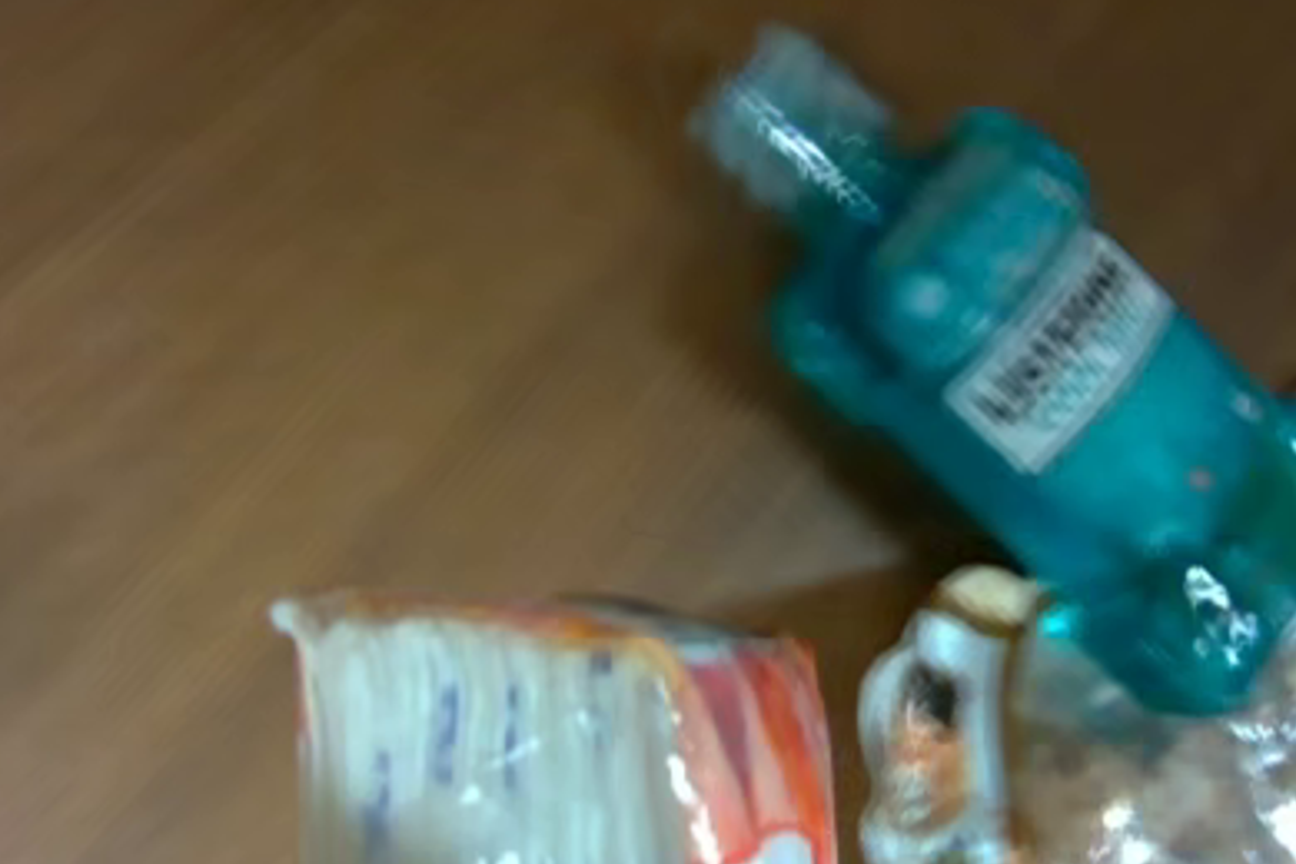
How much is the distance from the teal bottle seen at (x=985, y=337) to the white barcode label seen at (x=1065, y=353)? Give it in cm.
1.8 cm
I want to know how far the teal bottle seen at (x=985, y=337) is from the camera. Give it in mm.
213 mm
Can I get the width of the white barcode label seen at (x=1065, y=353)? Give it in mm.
26 mm
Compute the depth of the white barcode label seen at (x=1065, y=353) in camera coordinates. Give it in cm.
21.6 cm
